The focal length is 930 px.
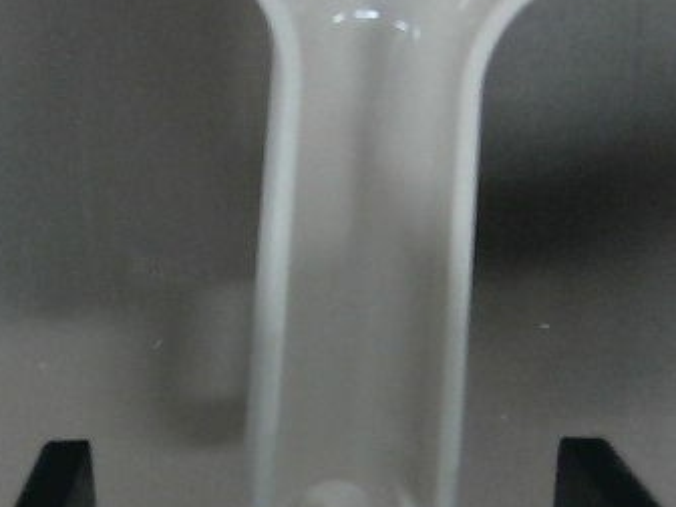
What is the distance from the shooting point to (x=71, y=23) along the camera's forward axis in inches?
7.67

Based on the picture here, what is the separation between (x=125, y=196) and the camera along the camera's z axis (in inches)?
8.00

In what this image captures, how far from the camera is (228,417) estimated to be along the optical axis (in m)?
0.22

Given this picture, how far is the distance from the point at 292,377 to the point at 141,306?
6.9 centimetres

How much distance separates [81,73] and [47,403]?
76 mm

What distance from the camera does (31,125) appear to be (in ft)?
0.65

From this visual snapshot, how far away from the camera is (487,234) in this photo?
214 millimetres

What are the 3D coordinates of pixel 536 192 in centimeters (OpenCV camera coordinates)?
(4.4, -1.4, 21.3)

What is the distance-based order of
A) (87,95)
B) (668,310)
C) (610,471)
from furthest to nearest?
(668,310) → (87,95) → (610,471)

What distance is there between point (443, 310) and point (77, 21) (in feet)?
0.34

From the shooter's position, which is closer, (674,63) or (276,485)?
(276,485)

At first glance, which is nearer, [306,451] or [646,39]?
[306,451]

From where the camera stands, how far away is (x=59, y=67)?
196mm

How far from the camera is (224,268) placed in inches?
8.22

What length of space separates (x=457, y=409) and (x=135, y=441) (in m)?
0.09

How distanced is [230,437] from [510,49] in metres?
0.11

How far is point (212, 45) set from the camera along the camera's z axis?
0.20 metres

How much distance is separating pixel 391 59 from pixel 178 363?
9.4 cm

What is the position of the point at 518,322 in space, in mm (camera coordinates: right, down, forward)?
(41, 16, 219)

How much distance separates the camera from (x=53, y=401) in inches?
8.30

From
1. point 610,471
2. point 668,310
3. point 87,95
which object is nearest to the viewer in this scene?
point 610,471

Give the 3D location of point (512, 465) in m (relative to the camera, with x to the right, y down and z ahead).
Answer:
(0.041, 0.050, 0.225)

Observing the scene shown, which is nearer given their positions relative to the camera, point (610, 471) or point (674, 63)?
point (610, 471)
